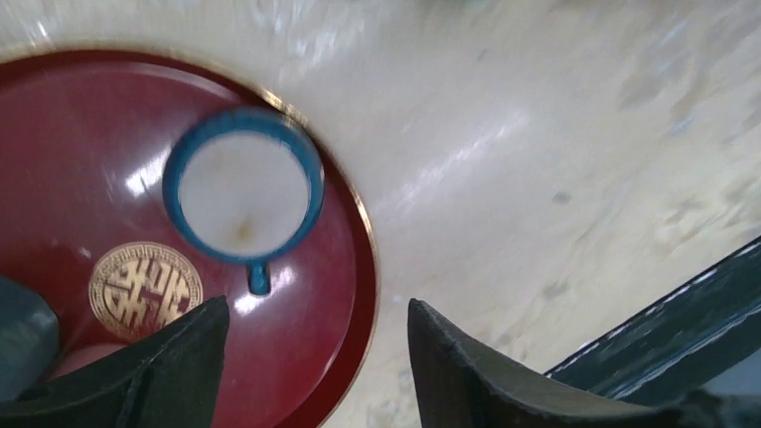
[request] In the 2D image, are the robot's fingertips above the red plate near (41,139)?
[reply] No.
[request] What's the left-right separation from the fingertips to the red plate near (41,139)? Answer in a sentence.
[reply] Relative to the jaws, the side-to-side position of the red plate near (41,139) is 16.1 cm left.
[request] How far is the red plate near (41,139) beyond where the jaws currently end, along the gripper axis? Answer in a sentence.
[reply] The remaining forward travel before the fingers are even with the red plate near (41,139) is 12.3 cm.
